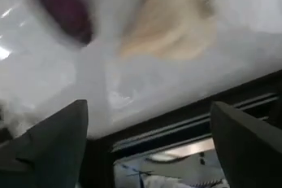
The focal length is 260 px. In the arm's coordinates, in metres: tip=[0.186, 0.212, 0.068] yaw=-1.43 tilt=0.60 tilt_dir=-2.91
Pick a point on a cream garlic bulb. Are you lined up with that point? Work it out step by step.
Cream garlic bulb: at (170, 21)
Where the gripper would land if lowered vertically: (141, 20)
Error right in the image ≈ 0.012 m
Error up in the image ≈ 0.009 m
Image right, in the arm's axes = (cos(yaw), sin(yaw)) = (cos(-1.43), sin(-1.43)) = (0.140, -0.990)
Image up, in the arm's axes = (-sin(yaw), cos(yaw)) = (0.990, 0.140)
Move = error right × image right + error up × image up = 0.012 × (0.140, -0.990) + 0.009 × (0.990, 0.140) = (0.011, -0.011) m
Goal = tip + move = (0.186, 0.212) + (0.011, -0.011) = (0.197, 0.201) m
Length of the move = √(0.011² + (-0.011)²) = 0.016 m
Lined up (within 0.02 m)? 0.016 < 0.02, so yes
